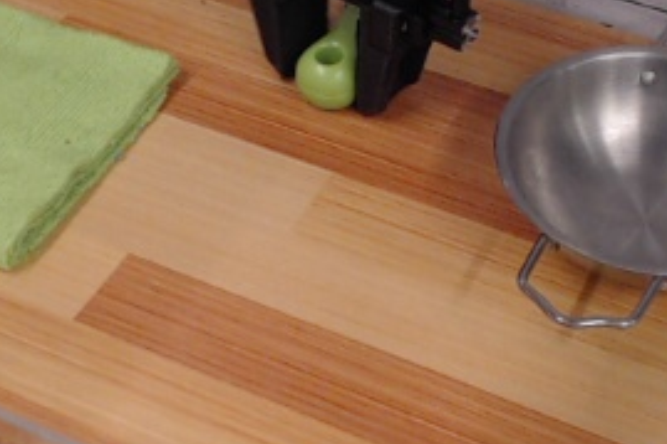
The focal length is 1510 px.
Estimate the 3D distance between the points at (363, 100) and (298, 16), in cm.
4.2
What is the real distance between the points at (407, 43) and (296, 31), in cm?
5.5
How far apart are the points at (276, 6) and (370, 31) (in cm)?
4.3
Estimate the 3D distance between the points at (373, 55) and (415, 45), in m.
0.025
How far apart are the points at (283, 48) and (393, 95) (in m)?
0.043
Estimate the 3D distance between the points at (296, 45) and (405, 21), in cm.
6.3
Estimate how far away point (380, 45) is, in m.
0.485
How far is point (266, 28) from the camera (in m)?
0.517
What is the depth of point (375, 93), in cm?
50.0
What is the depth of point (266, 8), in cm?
51.0
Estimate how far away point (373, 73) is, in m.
0.495
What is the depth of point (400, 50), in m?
0.487
